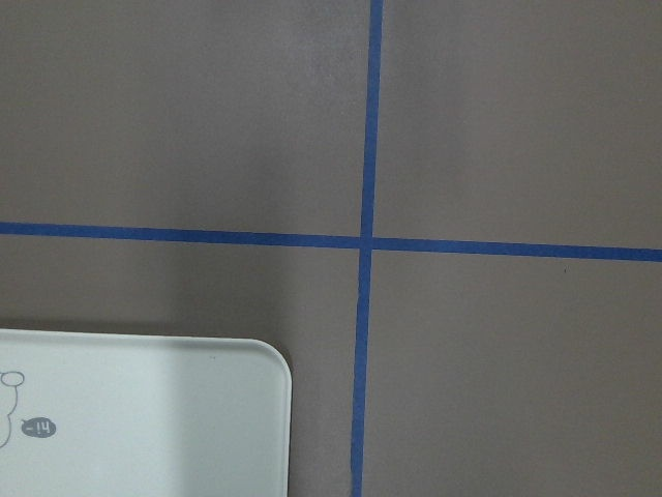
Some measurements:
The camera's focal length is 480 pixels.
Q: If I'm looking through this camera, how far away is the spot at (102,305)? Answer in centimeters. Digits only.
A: 38.7
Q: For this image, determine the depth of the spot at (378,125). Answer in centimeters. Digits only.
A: 39.3
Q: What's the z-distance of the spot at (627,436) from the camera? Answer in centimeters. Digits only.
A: 38.7
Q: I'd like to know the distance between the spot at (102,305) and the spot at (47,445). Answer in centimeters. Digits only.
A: 12.0
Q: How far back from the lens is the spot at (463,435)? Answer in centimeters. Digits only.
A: 38.6
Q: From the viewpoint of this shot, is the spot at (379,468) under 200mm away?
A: No
